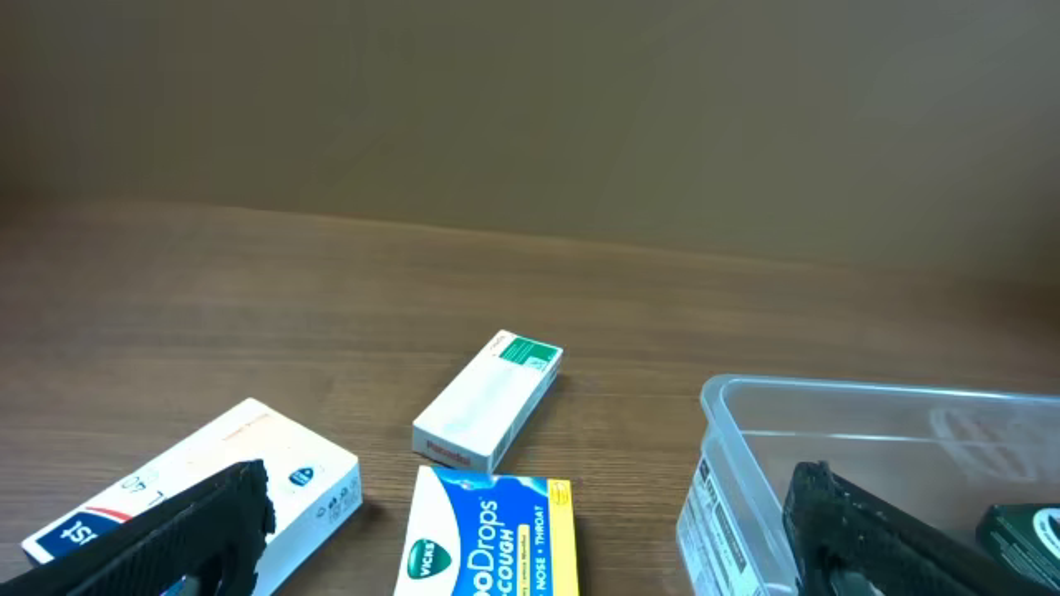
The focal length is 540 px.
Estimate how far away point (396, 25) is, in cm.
50.2
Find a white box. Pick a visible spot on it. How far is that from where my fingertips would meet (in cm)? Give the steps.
Where the fingertips would meet: pixel (526, 489), depth ~ 9.5 cm
White box: pixel (466, 429), depth ~ 30.5 cm
Ahead = object depth - fingertip depth = 30.5 - 9.5 = 21.0 cm
Right of the fingertips ~ -3.6 cm
Down from the fingertips ~ 4.0 cm
Straight-line distance = sqrt(ahead**2 + right**2 + down**2) = sqrt(21.0**2 + (-3.6)**2 + 4.0**2) = 21.7 cm
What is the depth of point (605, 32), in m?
0.515
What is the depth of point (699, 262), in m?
0.622
